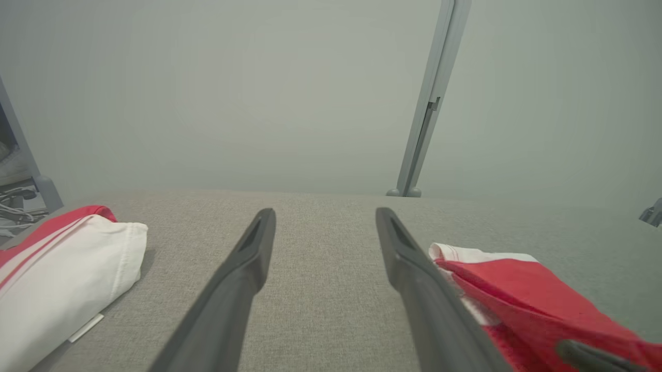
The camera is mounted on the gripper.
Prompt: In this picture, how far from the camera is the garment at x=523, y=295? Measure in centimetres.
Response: Close to 19.8 centimetres.

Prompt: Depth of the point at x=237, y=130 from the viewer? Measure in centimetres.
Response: That's 63.1 centimetres.

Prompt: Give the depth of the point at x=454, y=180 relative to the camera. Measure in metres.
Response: It's 0.780 metres away.

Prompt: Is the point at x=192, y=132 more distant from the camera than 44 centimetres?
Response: Yes.

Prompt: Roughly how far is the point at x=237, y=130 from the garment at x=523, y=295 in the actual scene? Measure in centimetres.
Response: roughly 63.1 centimetres

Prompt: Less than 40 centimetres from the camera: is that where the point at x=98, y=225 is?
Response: Yes.

